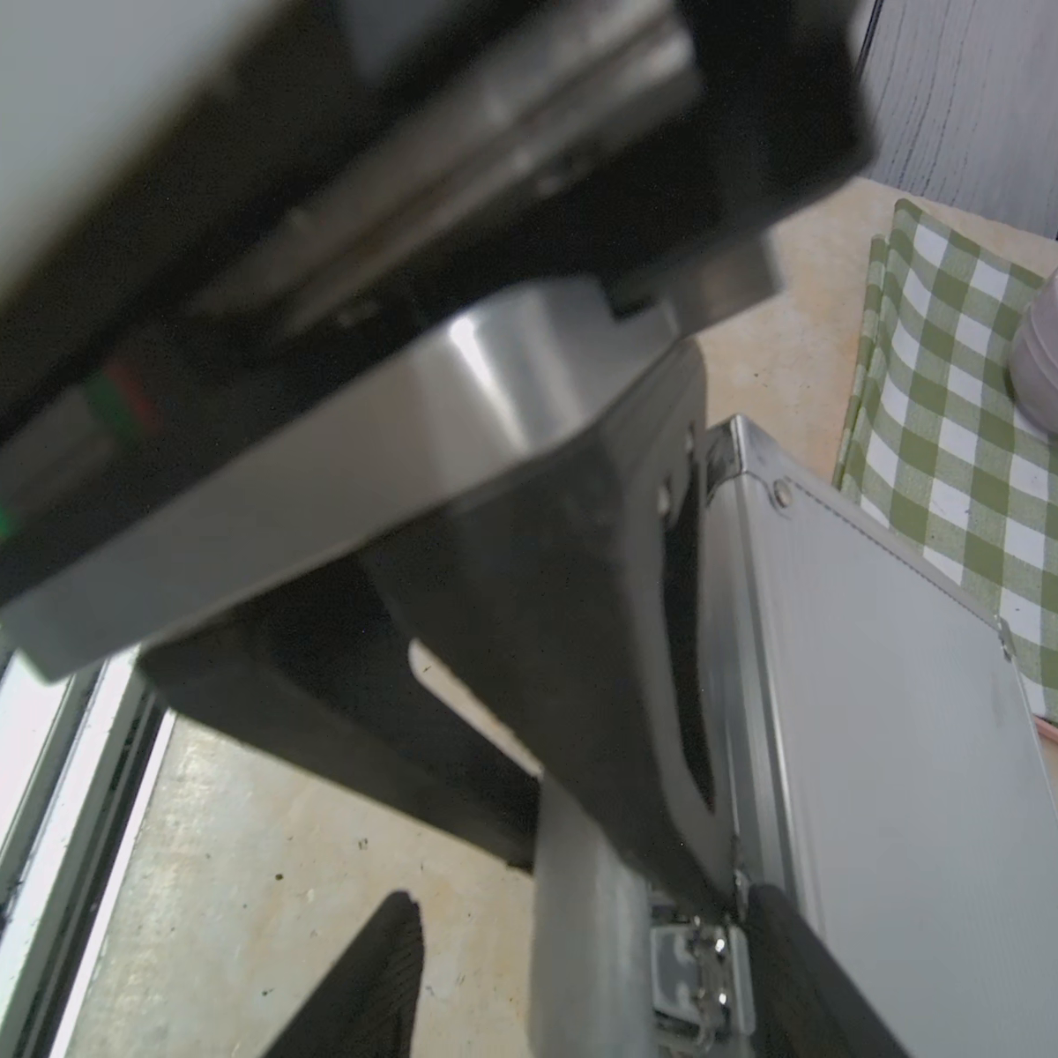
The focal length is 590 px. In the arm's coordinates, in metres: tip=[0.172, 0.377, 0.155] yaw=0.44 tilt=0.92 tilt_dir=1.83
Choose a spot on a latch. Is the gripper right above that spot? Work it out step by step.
Latch: at (692, 970)
Where the gripper would land: (588, 901)
Error right in the image ~ 0.014 m
Error up in the image ~ -0.008 m
Image right, in the arm's axes = (cos(yaw), sin(yaw)) = (cos(0.44), sin(0.44)) = (0.905, 0.426)
Image up, in the arm's axes = (-sin(yaw), cos(yaw)) = (-0.426, 0.905)
Move = error right * image right + error up * image up = 0.014 * (0.905, 0.426) + (-0.008) * (-0.426, 0.905) = (0.016, -0.001) m
Target = tip + move = (0.172, 0.377) + (0.016, -0.001) = (0.188, 0.376) m
Length of the move = sqrt(0.016**2 + (-0.001)**2) = 0.016 m
Lined up (within 0.02 m)? 0.016 < 0.02, so yes
